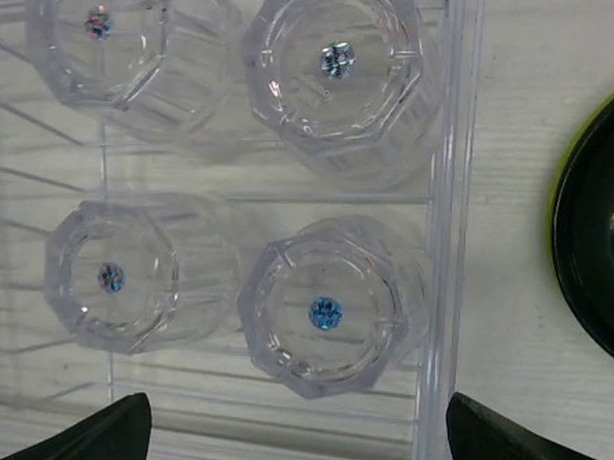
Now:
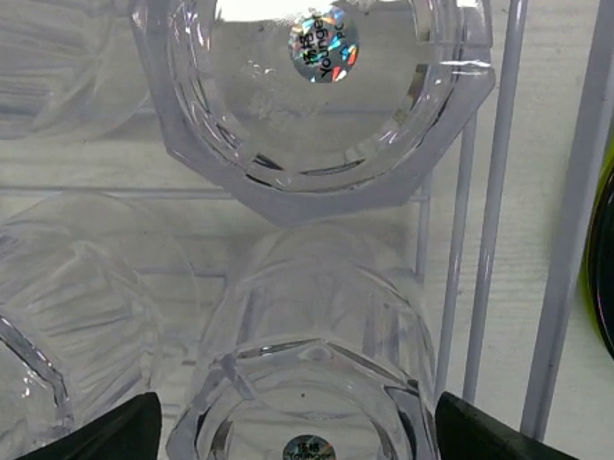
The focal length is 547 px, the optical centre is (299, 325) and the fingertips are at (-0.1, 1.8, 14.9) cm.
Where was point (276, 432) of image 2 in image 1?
[306, 295]
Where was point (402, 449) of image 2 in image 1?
[387, 305]
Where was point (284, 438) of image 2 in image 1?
[311, 298]
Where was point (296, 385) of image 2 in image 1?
[320, 262]
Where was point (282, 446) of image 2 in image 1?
[308, 304]
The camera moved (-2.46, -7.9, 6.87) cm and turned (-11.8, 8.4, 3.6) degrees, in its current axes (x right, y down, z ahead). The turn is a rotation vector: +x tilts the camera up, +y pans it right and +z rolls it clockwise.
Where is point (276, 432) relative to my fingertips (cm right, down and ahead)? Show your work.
In image 1: (306, 295)
Lens distortion: small
With the camera's turn undone = (306, 295) rotated by (11.8, -8.4, -3.6) degrees = (218, 180)
Parallax in y = 180 − 432 = -252 px
Pixels from centre = 180 − 325 = -145 px
Depth = (focal length × move down − pixels from centre × move ahead) / parallax = (547 × (-7.9) − (-145) × 6.87) / (-252) = (-4321.3 − (-996.15)) / (-252) = -3325.15 / (-252) = 13.2 cm
Right of the camera = (x − centre x) × depth / focal length = (276 − 299) × 13.2 / 547 = -0.6 cm
Down from the camera = (y − centre y) × depth / focal length = (432 − 325) × 13.2 / 547 = 2.6 cm
From the fingertips = (right, down, depth) − fingertips = (-0.6, 2.6, 13.2) − (-0.1, 1.8, 14.9) = (-0.5, 0.8, -1.7) cm
Between the fingers? yes
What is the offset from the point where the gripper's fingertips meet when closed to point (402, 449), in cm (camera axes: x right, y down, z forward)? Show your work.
In image 1: (387, 305)
Lens distortion: small
With the camera's turn undone = (387, 305) rotated by (11.8, -8.4, -3.6) degrees = (302, 187)
Parallax in y = 187 − 449 = -262 px
Pixels from centre = 187 − 325 = -138 px
Depth = (focal length × move down − pixels from centre × move ahead) / parallax = (547 × (-7.9) − (-138) × 6.87) / (-262) = (-4321.3 − (-948.06)) / (-262) = -3373.24 / (-262) = 12.9 cm
Right of the camera = (x − centre x) × depth / focal length = (402 − 299) × 12.9 / 547 = 2.4 cm
Down from the camera = (y − centre y) × depth / focal length = (449 − 325) × 12.9 / 547 = 2.9 cm
From the fingertips = (right, down, depth) − fingertips = (2.4, 2.9, 12.9) − (-0.1, 1.8, 14.9) = (2.5, 1.1, -2.0) cm
Between the fingers? maybe
